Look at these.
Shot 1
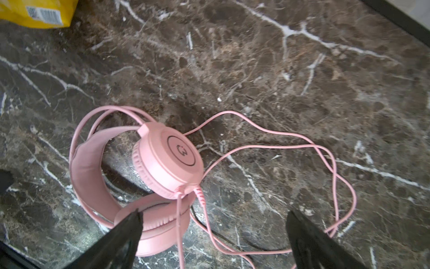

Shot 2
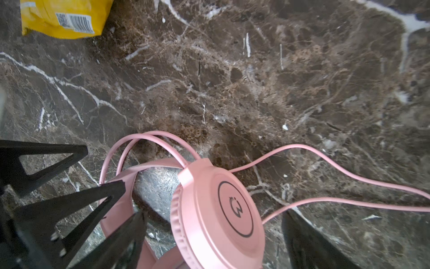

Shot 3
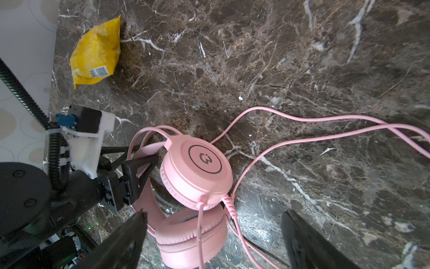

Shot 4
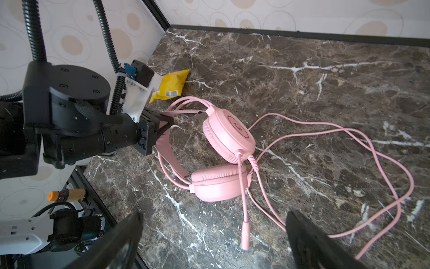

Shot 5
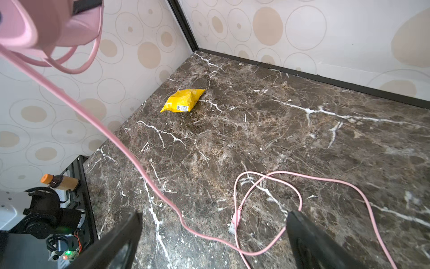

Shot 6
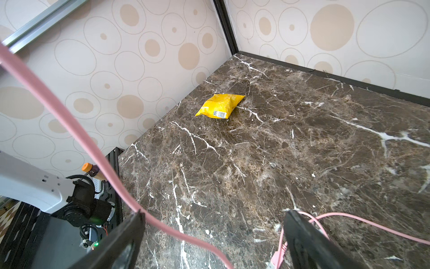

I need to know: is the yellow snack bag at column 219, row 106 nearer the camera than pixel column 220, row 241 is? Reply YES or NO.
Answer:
NO
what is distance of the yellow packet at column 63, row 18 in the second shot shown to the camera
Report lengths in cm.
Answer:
~17.7 centimetres
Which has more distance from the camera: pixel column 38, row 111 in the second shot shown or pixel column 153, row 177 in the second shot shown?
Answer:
pixel column 38, row 111 in the second shot shown
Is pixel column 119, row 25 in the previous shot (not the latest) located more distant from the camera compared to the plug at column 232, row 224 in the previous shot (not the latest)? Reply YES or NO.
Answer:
YES
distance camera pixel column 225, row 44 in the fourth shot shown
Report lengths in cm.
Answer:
~52.6 centimetres
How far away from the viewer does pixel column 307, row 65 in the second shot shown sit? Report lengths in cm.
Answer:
~17.3 centimetres
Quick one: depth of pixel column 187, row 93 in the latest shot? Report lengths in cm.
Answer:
~76.8 centimetres
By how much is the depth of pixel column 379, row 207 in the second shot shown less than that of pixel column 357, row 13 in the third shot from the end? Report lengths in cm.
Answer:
18.7 centimetres
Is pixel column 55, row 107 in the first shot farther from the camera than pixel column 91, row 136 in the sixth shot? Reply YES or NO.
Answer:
NO
